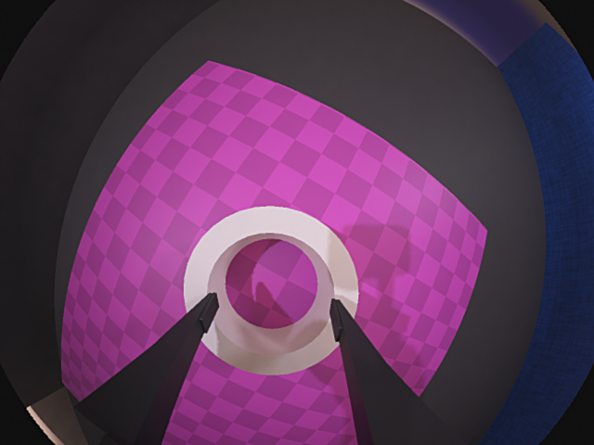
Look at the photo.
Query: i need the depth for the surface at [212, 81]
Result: Close to 0.182 m.
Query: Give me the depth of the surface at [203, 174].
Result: Maybe 0.166 m.
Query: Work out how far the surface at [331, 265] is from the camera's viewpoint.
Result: The camera is 0.118 m from the surface at [331, 265].
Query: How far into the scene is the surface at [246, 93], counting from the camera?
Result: The surface at [246, 93] sits about 0.184 m away.
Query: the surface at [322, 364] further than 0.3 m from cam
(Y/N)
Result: N
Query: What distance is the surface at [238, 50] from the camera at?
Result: Estimated at 0.195 m.
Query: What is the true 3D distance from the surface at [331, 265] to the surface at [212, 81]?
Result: Just about 0.232 m.
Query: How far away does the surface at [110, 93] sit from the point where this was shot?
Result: Close to 0.275 m.
